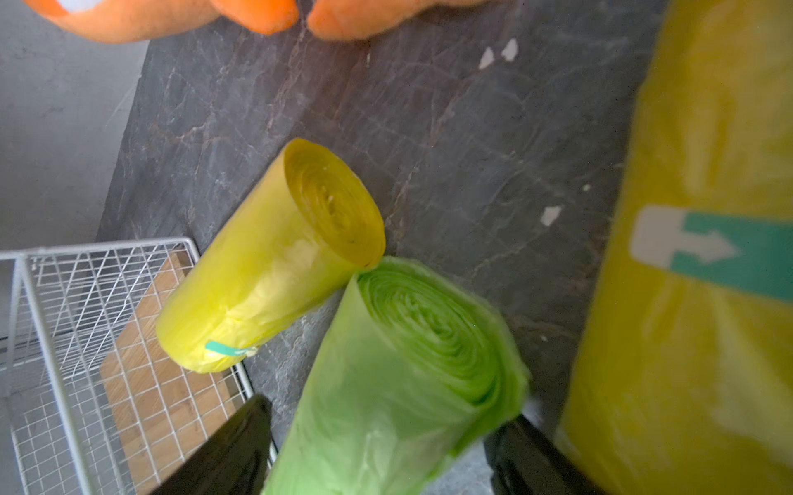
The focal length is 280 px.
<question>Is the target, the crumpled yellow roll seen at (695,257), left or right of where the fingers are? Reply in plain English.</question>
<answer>Pretty sure it's right.</answer>
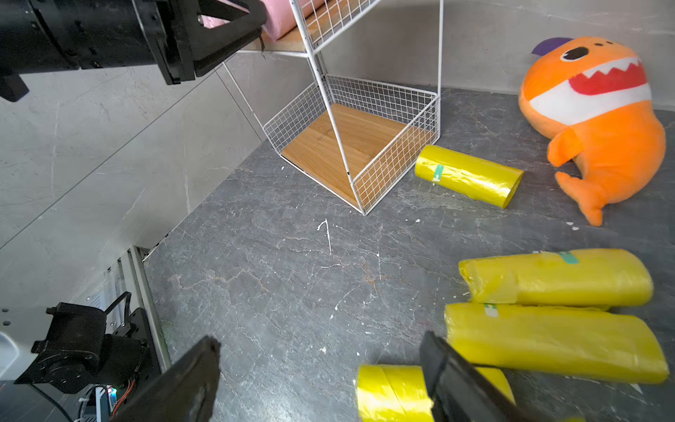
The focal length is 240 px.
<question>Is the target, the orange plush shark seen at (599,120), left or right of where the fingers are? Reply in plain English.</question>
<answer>Pretty sure it's right.</answer>
